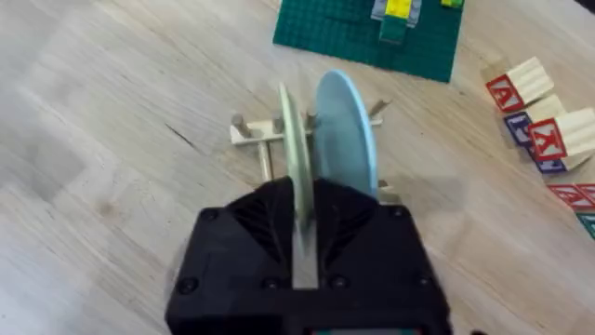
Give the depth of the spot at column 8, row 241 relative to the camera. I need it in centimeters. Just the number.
27.5
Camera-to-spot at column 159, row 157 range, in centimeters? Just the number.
28.7
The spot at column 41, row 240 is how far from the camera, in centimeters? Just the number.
27.7
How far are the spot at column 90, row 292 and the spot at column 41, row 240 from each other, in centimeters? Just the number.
5.9
